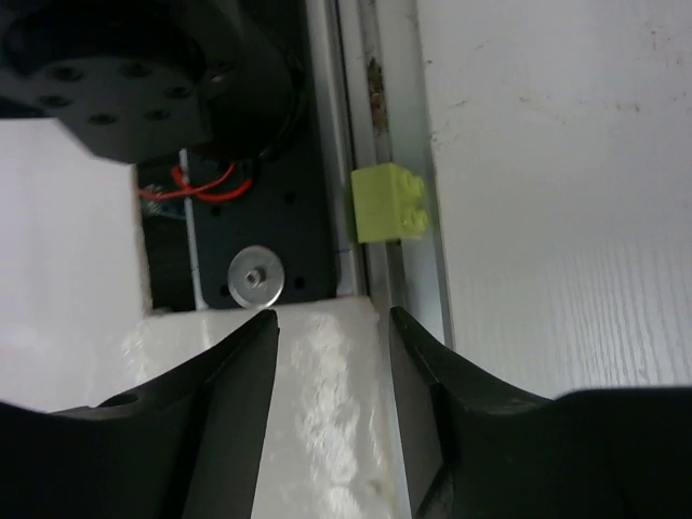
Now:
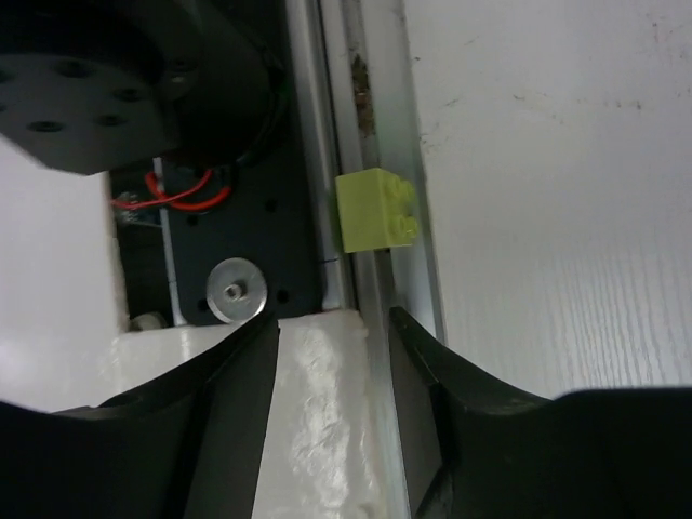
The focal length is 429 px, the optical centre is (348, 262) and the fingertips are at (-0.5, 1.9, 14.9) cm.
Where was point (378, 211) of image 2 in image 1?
[390, 205]
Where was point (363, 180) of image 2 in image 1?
[377, 174]
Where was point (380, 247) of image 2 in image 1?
[391, 238]
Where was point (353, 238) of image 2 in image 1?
[366, 229]
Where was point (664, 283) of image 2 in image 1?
[659, 276]
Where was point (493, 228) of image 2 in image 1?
[498, 222]
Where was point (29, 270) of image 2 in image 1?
[59, 257]
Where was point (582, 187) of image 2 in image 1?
[583, 185]
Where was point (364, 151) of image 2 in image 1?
[378, 148]
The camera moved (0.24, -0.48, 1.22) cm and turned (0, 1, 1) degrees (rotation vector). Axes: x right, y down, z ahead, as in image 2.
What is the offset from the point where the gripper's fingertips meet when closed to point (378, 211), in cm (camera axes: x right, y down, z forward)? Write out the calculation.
Match in image 1: (390, 205)
Lens distortion: small
With the camera's turn undone = (390, 205) rotated by (0, -1, -1) degrees = (381, 204)
Shift in y = 204 - 211 = -7 px, too small to triangulate
Estimated depth ≈ 16.8 cm
Right of the camera = (x - centre x) * depth / focal length = (378 - 348) * 16.8 / 429 = 1.2 cm
Down from the camera = (y - centre y) * depth / focal length = (211 - 262) * 16.8 / 429 = -2.0 cm
From the fingertips = (right, down, depth) - fingertips = (1.2, -2.0, 16.8) - (-0.5, 1.9, 14.9) = (1.7, -3.9, 1.9) cm
Between the fingers? no
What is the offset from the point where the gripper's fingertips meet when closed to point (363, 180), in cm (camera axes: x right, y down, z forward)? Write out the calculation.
Match in image 1: (377, 174)
Lens distortion: small
With the camera's turn undone = (377, 174) rotated by (0, -1, -1) degrees = (368, 174)
Shift in y = 174 - 180 = -6 px, too small to triangulate
Estimated depth ≈ 17.0 cm
Right of the camera = (x - centre x) * depth / focal length = (363 - 348) * 17.0 / 429 = 0.6 cm
Down from the camera = (y - centre y) * depth / focal length = (180 - 262) * 17.0 / 429 = -3.2 cm
From the fingertips = (right, down, depth) - fingertips = (0.6, -3.2, 17.0) - (-0.5, 1.9, 14.9) = (1.1, -5.1, 2.1) cm
Between the fingers? no
